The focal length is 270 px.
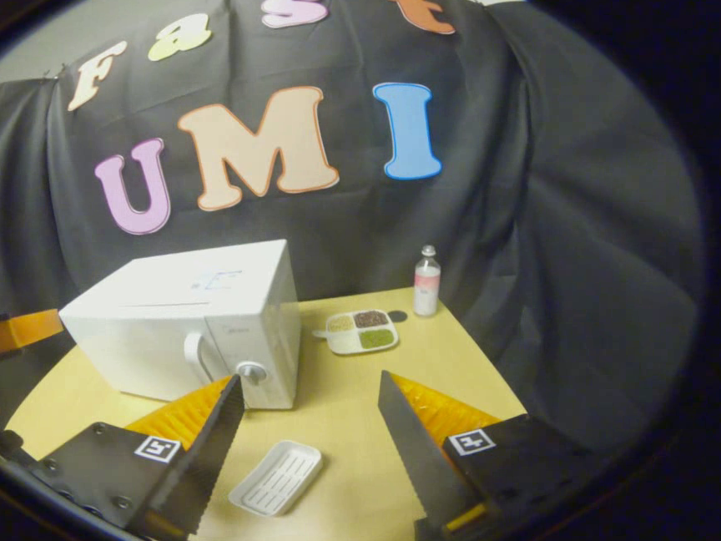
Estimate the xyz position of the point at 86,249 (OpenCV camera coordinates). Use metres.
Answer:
(-0.903, -0.085, 0.533)

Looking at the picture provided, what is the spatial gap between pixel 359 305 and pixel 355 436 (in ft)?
1.386

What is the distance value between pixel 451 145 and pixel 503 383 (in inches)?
25.35

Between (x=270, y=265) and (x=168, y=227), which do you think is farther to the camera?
(x=168, y=227)

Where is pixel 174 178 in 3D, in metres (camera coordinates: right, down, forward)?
(-0.462, -0.276, 0.525)

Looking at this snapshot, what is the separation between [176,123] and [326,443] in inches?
33.39

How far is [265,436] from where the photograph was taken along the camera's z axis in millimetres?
330

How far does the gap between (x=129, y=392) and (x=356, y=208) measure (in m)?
0.730

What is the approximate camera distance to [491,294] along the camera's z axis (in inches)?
33.93

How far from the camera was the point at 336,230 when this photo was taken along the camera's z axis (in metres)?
0.677

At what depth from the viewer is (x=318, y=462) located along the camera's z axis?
0.265 m

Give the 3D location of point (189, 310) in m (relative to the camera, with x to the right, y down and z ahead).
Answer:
(-0.211, 0.059, 0.281)

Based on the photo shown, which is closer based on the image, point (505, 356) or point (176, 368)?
point (176, 368)

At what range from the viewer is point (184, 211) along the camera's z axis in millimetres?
571

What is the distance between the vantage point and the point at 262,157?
1.806 ft

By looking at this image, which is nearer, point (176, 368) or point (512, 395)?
point (176, 368)

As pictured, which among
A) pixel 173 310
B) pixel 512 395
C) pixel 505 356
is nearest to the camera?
pixel 173 310

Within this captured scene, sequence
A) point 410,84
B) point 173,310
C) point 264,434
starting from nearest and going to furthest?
point 173,310 → point 264,434 → point 410,84

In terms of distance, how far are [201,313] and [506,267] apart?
2.927 feet

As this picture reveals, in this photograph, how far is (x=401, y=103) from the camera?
0.547 metres

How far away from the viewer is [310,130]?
54.3 centimetres

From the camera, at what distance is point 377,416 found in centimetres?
37.9

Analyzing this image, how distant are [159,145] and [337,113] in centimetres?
47.1
